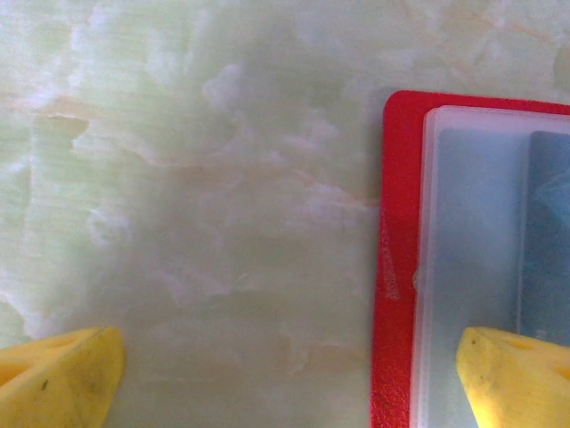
- Estimate depth: the card holder @ (396, 267).
- About 9.8 cm.
- Taking depth into account, what's the distance between the card holder @ (396, 267) and the spot at pixel (172, 127)?
- ~7.7 cm
- Say the depth of the spot at pixel (434, 138).
- I'd say 10.1 cm.
- I'd like to know the distance between the spot at pixel (434, 138) and the spot at pixel (160, 85).
- The distance is about 8.2 cm.
- How much distance separates the camera from the spot at pixel (160, 240)?
- Approximately 9.9 cm.
- Tell me the distance from the viewpoint to the spot at pixel (533, 226).
- I'd estimate 9.9 cm.
- How far off is the spot at pixel (160, 85) from whoever took this picture?
- Looks like 10.5 cm.
